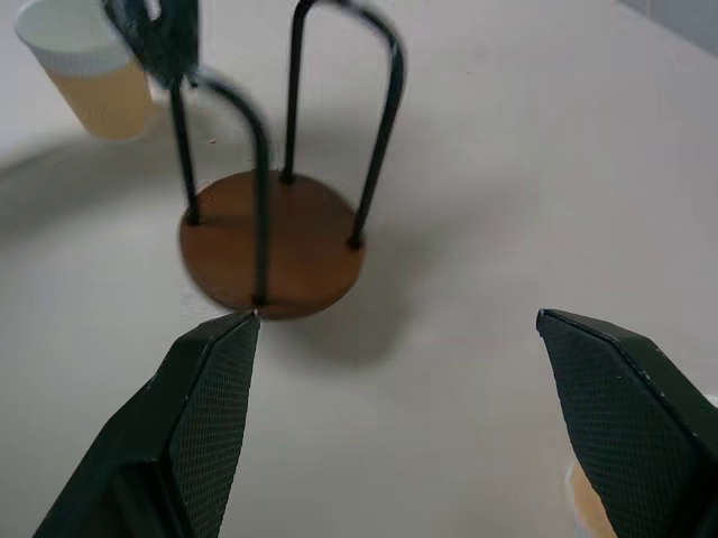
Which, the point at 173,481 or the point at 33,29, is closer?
the point at 173,481

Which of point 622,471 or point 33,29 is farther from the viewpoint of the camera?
point 33,29

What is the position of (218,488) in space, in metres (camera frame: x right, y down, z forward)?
(-0.022, 0.036, 0.073)

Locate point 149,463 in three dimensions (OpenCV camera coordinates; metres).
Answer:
(-0.026, 0.025, 0.057)

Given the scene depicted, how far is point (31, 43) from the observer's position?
0.927 feet

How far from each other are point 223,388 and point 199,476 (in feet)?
0.052

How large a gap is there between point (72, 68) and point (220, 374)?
305 millimetres

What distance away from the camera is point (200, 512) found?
6.6 cm

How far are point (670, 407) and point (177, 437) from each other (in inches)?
2.75

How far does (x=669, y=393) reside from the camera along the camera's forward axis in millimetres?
65

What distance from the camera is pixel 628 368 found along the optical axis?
0.072 metres

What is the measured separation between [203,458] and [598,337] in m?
0.070

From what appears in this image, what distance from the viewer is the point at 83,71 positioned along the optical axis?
289 mm

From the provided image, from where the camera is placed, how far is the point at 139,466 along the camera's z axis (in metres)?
0.057

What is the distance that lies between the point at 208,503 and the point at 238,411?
2.0cm

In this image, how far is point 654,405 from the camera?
2.54 inches

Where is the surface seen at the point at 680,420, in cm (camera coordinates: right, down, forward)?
(4.6, 2.1, 6.1)

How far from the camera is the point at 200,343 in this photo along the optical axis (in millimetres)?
76

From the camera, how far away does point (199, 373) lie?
6.9 centimetres
